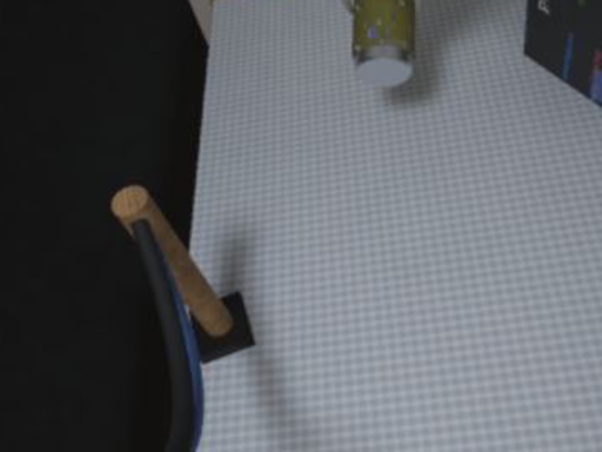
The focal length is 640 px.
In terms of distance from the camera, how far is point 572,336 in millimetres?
557

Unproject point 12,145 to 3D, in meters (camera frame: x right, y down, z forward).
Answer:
(-0.215, -0.059, 0.504)

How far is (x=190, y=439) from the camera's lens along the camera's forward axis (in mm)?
377

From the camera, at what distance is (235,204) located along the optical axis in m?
0.745

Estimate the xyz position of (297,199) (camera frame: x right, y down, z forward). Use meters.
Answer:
(-0.003, -0.029, 0.728)

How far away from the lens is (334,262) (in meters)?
0.666

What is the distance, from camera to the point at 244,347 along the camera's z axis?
2.048 ft

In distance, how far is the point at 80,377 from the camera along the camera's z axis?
0.535 m

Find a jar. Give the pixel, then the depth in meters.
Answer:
(384, 17), 0.633 meters

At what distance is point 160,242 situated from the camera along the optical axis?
50.8cm

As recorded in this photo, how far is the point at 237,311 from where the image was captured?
0.640m
